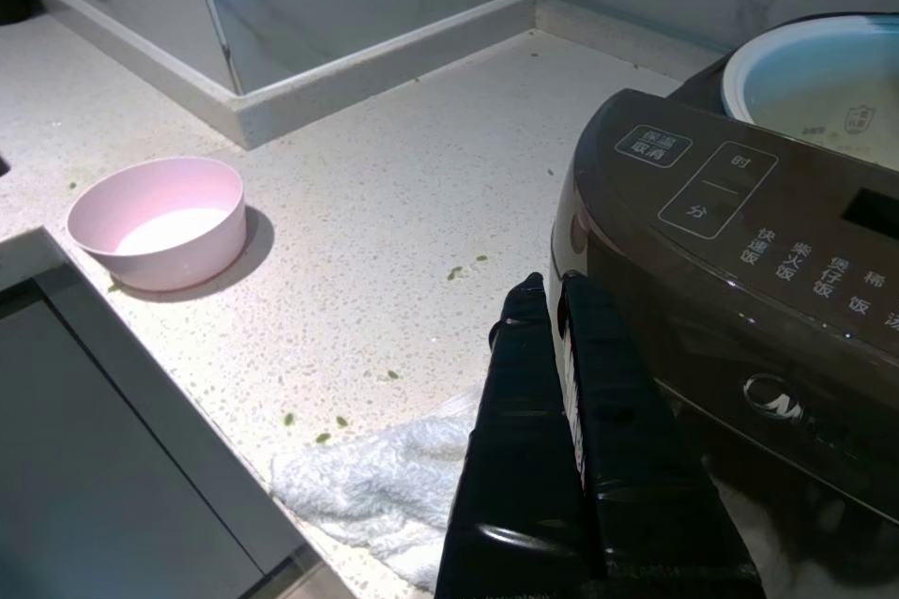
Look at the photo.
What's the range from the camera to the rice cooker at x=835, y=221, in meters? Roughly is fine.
about 0.17 meters
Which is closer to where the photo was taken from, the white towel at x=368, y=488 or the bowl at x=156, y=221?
the white towel
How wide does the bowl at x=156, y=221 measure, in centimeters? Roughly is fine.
about 12 centimeters
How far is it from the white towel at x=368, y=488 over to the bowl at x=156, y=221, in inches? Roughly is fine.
about 13 inches
